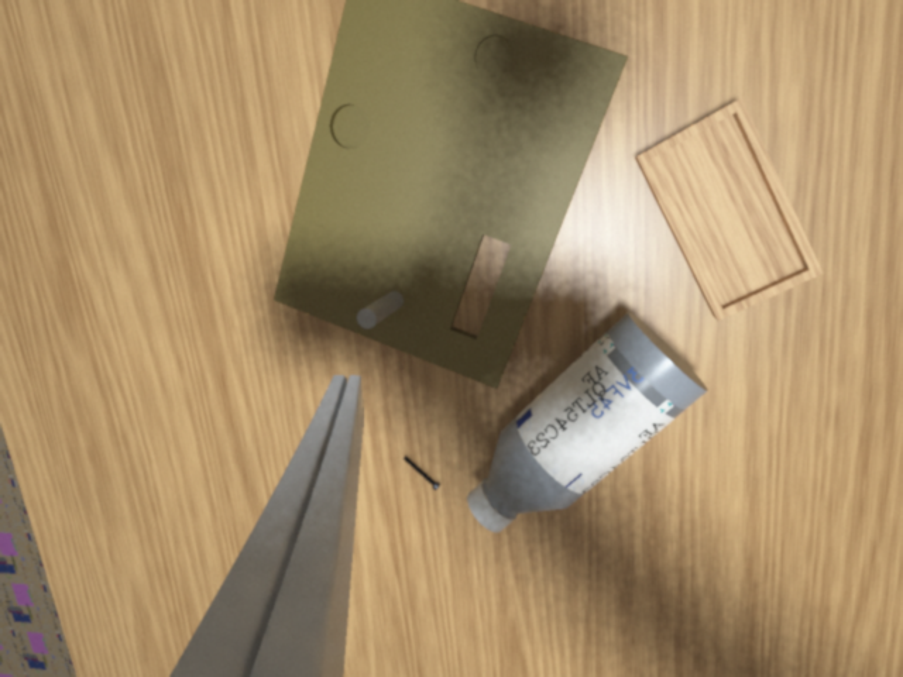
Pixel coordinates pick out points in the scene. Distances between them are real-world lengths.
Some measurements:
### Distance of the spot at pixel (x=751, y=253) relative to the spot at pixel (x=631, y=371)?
about 3.8 in

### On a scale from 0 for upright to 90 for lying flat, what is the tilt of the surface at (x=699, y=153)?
about 90°

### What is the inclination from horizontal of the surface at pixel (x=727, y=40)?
about 0°

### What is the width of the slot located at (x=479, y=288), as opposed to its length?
about 0.7 in

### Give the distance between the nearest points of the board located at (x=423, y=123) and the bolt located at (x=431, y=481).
about 2.8 in

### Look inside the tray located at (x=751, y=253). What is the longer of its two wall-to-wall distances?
about 3.6 in

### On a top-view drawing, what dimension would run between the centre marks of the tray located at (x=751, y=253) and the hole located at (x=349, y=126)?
about 8.5 in

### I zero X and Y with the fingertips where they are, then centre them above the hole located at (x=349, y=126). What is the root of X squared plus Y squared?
about 4.5 in

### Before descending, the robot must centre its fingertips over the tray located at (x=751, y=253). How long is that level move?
about 5.9 in

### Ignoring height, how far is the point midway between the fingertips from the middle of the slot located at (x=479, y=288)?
about 0.4 in

